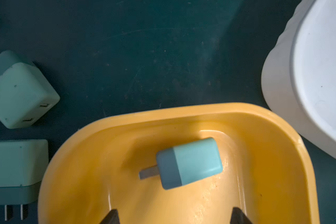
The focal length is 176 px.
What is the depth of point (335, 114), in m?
0.168
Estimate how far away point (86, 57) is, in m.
0.161
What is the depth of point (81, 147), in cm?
10.8
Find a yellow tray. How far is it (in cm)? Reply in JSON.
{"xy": [178, 218], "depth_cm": 16.2}
